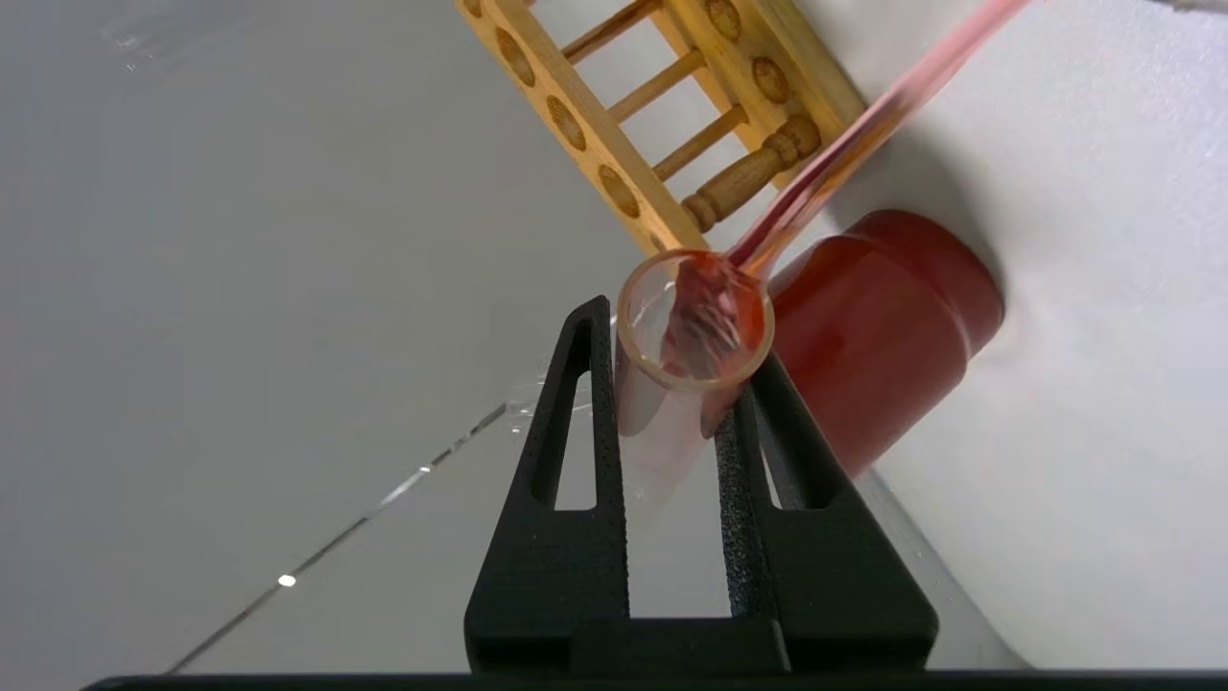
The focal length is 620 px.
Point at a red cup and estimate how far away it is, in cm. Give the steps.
Pixel: (888, 298)
Edge pixels: (816, 245), (940, 400)
Span in pixels = √((940 − 816)² + (400 − 245)²) = 198 px
Real span ≈ 7.3 cm
Distance from the camera = focal length × real span / span in pixels = 620 × 7.3 / 198 = 22.9 cm
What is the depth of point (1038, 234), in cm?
19.3
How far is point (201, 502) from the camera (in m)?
0.379
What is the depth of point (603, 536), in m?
0.079
